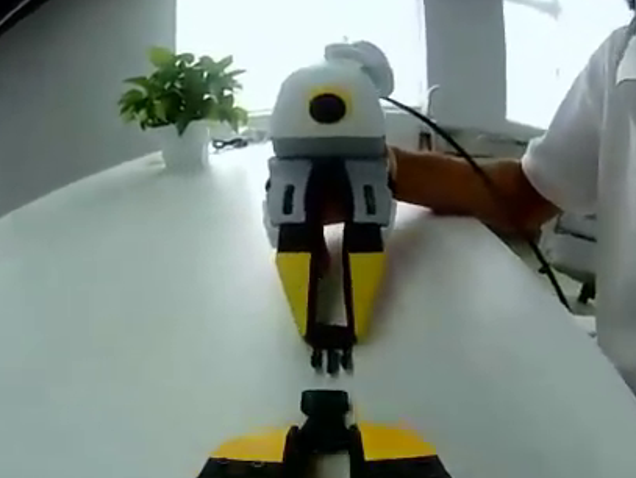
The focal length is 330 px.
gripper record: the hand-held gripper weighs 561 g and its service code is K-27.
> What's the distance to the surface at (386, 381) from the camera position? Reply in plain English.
From the lens, the surface at (386, 381) is about 148 mm away.
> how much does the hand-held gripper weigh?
561 g
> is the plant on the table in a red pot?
no, the plant's pot is white.
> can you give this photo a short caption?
a hand-held gripper with yellow and black fingers facing the camera over a white table.
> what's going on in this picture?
a person in a white shirt is holding a white and grey gripper with yellow and black fingers over a white table, with a potted plant and bright windows behind it.
